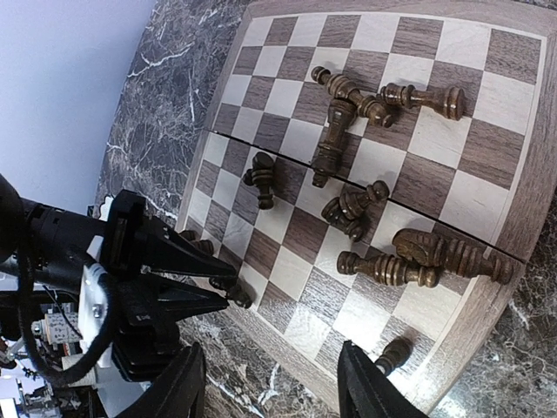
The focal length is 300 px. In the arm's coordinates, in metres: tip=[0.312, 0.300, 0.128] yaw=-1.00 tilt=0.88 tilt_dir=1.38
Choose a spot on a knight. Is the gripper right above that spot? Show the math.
Knight: at (435, 251)
Going straight down, the gripper lands at: (373, 310)
Gap right in the picture ≈ 0.039 m
Gap up in the picture ≈ 0.035 m
Picture right, in the arm's axes = (cos(yaw), sin(yaw)) = (cos(-1.00), sin(-1.00)) = (0.540, -0.841)
Picture up, in the arm's axes = (-sin(yaw), cos(yaw)) = (0.841, 0.540)
Move = gap right × picture right + gap up × picture up = 0.039 × (0.540, -0.841) + 0.035 × (0.841, 0.540) = (0.050, -0.014) m
Target = tip + move = (0.312, 0.300) + (0.050, -0.014) = (0.362, 0.286) m
Length of the move = √(0.050² + (-0.014)²) = 0.052 m
Lined up (within 0.02 m)? 0.052 ≥ 0.02, so no
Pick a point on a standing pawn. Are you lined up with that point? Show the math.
Standing pawn: at (393, 353)
Going straight down, the gripper lands at: (373, 310)
Gap right in the picture ≈ 0.018 m
Gap up in the picture ≈ -0.021 m
Picture right, in the arm's axes = (cos(yaw), sin(yaw)) = (cos(-1.00), sin(-1.00)) = (0.540, -0.841)
Picture up, in the arm's axes = (-sin(yaw), cos(yaw)) = (0.841, 0.540)
Move = gap right × picture right + gap up × picture up = 0.018 × (0.540, -0.841) + (-0.021) × (0.841, 0.540) = (-0.008, -0.026) m
Target = tip + move = (0.312, 0.300) + (-0.008, -0.026) = (0.304, 0.274) m
Length of the move = √((-0.008)² + (-0.026)²) = 0.027 m
Lined up (within 0.02 m)? 0.027 ≥ 0.02, so no
